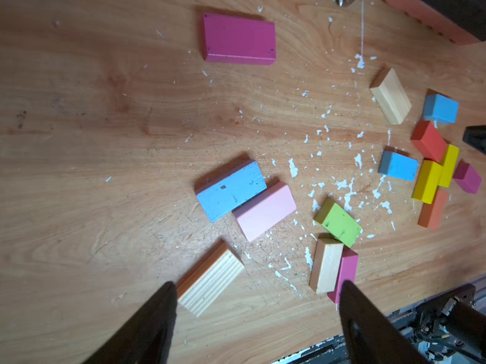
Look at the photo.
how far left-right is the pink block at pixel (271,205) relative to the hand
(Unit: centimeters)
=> right: 1.4
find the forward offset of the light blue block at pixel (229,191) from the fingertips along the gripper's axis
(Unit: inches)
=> 3.7
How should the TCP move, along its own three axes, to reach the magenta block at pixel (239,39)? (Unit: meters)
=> left: 0.014; up: 0.105; forward: 0.129
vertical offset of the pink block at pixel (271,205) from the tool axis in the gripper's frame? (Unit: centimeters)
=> down: 2.6
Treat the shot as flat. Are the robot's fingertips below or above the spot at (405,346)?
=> Above
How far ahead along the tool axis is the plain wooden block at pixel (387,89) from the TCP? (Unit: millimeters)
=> 192
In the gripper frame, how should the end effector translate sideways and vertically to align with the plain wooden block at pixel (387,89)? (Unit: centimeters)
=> right: 15.0; up: 6.6
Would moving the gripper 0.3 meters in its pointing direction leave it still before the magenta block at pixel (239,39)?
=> Nope
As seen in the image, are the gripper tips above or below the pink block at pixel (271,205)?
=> Below
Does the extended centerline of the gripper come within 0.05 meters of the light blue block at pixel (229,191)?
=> Yep
